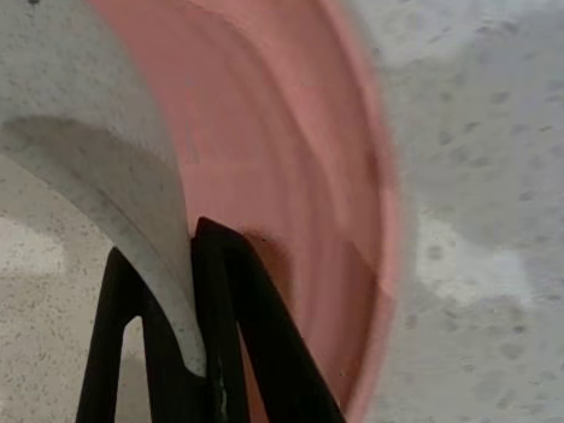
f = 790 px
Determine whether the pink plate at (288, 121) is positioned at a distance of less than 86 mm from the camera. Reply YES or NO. NO
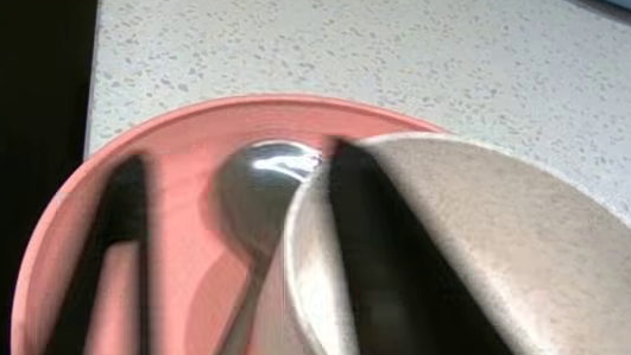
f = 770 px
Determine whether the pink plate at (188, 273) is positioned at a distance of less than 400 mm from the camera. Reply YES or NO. YES
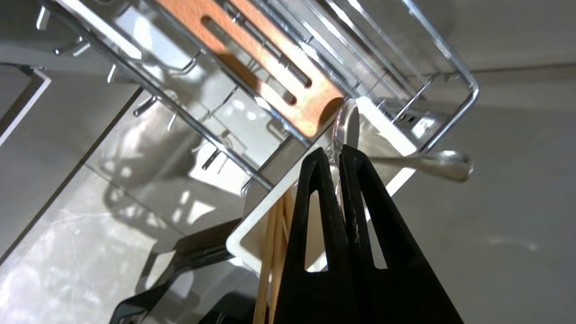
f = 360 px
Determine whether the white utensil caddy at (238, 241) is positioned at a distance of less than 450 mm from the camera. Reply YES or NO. YES
